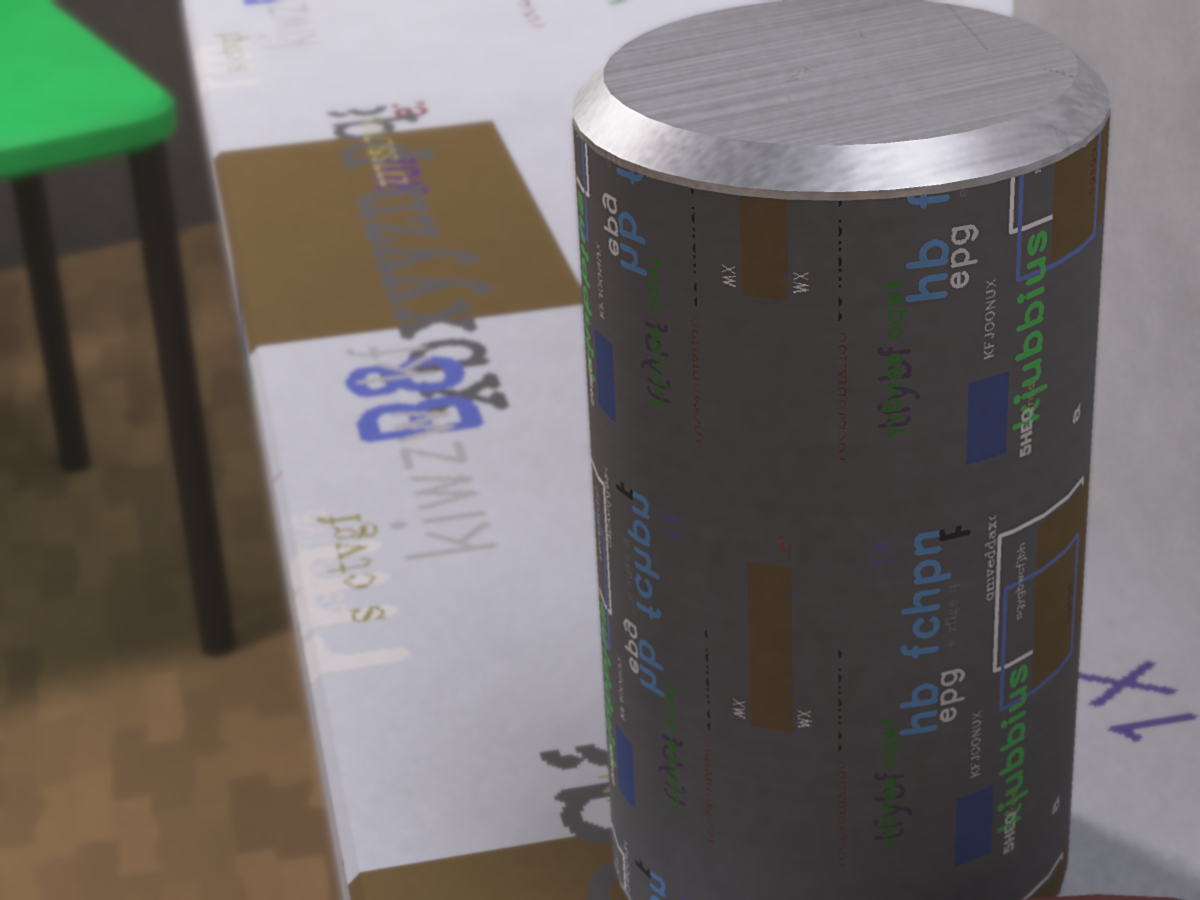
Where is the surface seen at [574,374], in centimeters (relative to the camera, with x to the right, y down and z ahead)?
(-0.5, -1.6, 49.2)

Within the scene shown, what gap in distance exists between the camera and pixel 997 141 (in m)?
0.260

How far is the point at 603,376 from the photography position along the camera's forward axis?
0.288 meters

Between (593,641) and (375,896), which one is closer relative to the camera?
(375,896)

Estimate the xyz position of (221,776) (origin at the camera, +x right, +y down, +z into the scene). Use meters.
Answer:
(-0.279, 0.241, 1.698)

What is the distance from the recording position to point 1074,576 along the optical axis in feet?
0.979

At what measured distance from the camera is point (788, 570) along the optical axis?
279 mm

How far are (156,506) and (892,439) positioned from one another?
1861 millimetres

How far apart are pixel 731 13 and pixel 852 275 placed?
59mm

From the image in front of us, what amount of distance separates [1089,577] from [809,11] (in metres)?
0.145

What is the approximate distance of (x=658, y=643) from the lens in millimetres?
296

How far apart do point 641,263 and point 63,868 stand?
142.4 cm

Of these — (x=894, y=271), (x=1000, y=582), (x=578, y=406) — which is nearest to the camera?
(x=894, y=271)

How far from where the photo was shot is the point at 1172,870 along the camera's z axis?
0.333 meters

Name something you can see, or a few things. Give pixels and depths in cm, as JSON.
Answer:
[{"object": "can", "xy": [841, 445], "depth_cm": 27.0}]

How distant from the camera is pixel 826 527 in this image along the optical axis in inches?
10.83

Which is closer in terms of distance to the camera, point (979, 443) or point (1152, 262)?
point (979, 443)

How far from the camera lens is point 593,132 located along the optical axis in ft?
0.902
